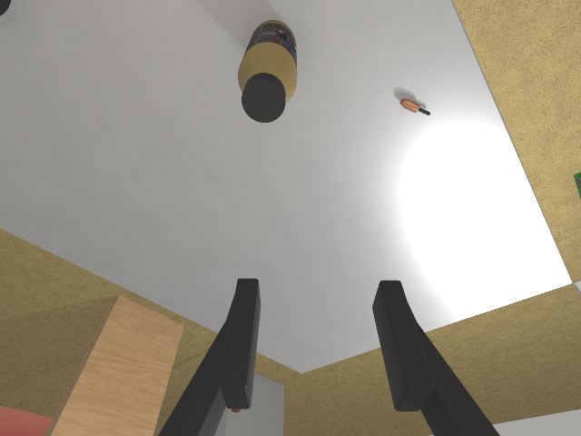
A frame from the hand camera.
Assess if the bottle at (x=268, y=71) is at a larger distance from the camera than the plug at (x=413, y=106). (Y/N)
N

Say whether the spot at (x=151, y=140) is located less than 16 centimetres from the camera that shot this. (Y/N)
N

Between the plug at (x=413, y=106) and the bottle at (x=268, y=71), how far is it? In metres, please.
0.207 metres

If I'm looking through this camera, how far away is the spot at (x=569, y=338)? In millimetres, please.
2107 millimetres

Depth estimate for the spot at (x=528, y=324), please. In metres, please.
1.989 metres

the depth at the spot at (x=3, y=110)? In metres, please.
0.366 metres

